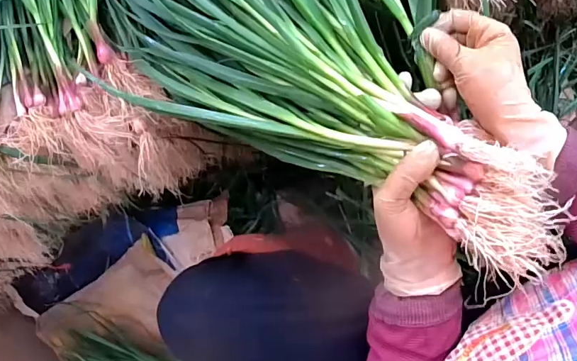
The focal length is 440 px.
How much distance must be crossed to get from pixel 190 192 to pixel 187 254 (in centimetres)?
10.6

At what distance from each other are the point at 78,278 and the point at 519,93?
0.82 metres

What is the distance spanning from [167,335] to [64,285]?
0.52 metres

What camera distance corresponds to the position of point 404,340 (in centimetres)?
35.0

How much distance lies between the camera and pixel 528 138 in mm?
305

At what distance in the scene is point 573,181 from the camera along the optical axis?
29.3cm

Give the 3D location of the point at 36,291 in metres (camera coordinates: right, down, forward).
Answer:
(-0.557, 0.238, 0.808)

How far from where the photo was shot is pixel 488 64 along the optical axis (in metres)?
0.31

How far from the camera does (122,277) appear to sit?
73.6cm

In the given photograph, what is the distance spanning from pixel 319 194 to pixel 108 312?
1.512ft

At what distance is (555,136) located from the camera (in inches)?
11.78

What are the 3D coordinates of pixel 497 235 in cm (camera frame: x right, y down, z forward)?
(14.6, 4.0, 28.2)

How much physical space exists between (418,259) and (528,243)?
91mm

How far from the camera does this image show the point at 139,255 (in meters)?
0.72

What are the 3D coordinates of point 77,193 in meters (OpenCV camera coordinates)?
(-0.306, 0.021, 0.573)

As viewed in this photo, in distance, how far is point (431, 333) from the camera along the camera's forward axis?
0.34 metres

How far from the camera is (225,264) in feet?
1.56
